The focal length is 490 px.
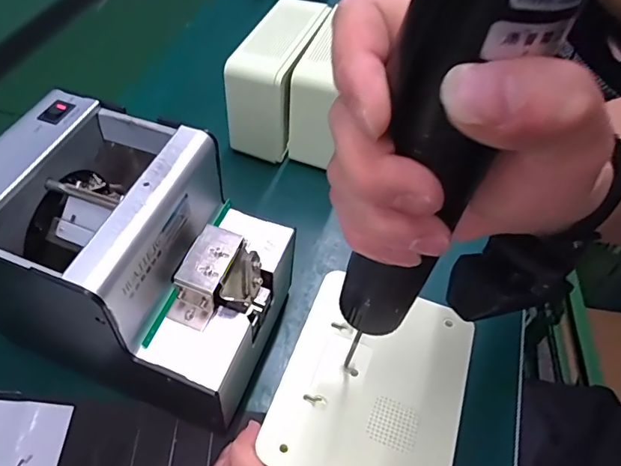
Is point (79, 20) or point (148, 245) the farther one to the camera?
point (79, 20)

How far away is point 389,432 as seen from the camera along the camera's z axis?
281mm

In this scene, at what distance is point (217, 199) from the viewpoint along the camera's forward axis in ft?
1.100

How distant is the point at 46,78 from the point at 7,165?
38.4 centimetres

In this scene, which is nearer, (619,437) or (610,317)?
(619,437)

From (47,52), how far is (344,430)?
0.590 meters

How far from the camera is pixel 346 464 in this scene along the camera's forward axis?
269 mm

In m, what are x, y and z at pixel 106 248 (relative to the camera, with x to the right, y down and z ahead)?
(-0.102, 0.008, 0.232)

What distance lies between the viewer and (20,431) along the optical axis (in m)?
0.306

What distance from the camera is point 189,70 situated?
64.2 cm

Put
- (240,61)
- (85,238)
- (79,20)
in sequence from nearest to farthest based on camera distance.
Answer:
(85,238) → (240,61) → (79,20)

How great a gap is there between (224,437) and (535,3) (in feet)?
0.974

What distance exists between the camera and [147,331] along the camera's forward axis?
0.898 ft

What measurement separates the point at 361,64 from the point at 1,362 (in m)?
0.339

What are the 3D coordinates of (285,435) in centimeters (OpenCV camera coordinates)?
(-1.5, 11.4, 27.5)

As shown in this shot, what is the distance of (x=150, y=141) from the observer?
1.007ft

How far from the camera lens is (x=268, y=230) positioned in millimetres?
331

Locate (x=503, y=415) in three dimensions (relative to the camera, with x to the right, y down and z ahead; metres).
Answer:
(0.131, 0.126, 0.355)

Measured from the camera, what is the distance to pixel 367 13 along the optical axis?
156mm

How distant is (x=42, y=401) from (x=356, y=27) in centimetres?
31.8

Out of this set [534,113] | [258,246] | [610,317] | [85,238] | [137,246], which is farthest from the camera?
[610,317]

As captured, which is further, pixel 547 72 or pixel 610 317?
pixel 610 317

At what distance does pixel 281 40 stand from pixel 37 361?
0.331 m
